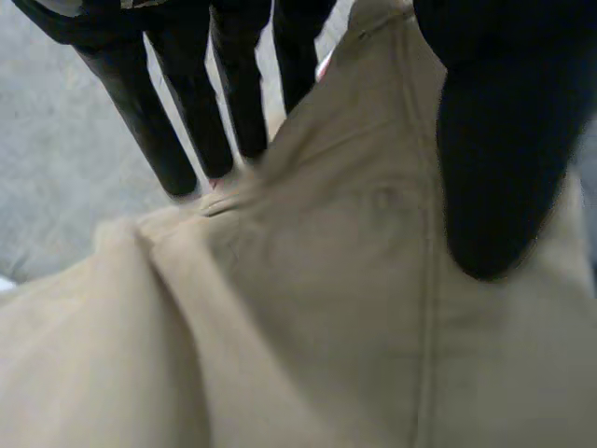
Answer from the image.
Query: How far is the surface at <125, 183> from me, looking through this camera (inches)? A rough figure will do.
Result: About 19 in from the camera.
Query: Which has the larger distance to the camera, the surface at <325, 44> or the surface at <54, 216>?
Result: Probably the surface at <325, 44>.
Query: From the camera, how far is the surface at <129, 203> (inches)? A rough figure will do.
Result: I'd say 20 in.
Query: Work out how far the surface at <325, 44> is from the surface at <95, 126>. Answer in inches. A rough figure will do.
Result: That's roughly 14 in.
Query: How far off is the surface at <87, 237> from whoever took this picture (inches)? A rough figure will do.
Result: Estimated at 19 in.
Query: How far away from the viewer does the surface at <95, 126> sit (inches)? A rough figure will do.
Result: That's 18 in.
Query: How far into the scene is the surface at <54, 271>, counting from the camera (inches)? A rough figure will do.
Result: 19 in from the camera.
